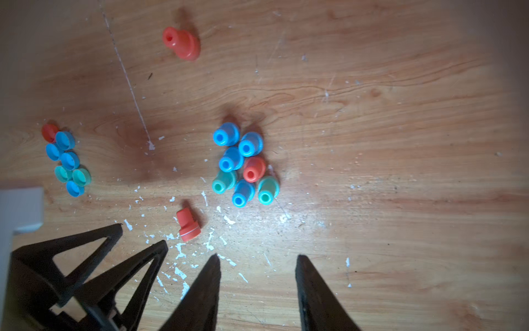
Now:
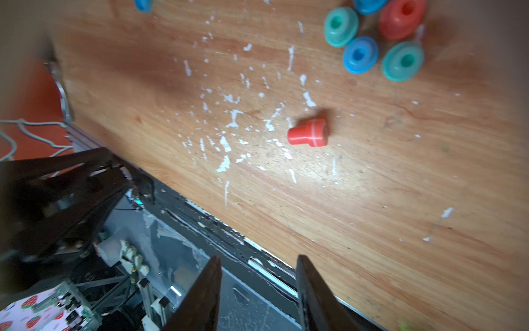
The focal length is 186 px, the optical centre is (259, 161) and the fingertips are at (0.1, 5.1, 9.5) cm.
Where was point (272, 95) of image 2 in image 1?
[203, 224]
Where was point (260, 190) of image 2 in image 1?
[224, 300]
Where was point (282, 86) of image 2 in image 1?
[207, 217]
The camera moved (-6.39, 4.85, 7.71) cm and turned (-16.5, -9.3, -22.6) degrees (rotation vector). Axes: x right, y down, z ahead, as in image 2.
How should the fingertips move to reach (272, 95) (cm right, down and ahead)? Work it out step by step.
Match in image 1: (203, 224)
Lens distortion: small, but non-square pixels can throw off triangulation
Depth: about 21.5 cm
Right of the camera: about 1.6 cm
Down from the camera: about -7.1 cm
Offset = (right, down, depth) - fingertips = (1.6, -7.1, 21.5) - (0.1, 5.1, 9.5) = (1.5, -12.2, 12.0) cm
Between the fingers? no
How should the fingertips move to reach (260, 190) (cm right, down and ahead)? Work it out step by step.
Match in image 1: (224, 300)
Lens distortion: small, but non-square pixels can throw off triangulation
Depth: about 27.3 cm
Right of the camera: about 0.2 cm
Down from the camera: about 3.9 cm
Offset = (right, down, depth) - fingertips = (0.2, 3.9, 27.3) - (0.1, 5.1, 9.5) = (0.1, -1.2, 17.8) cm
Between the fingers? no
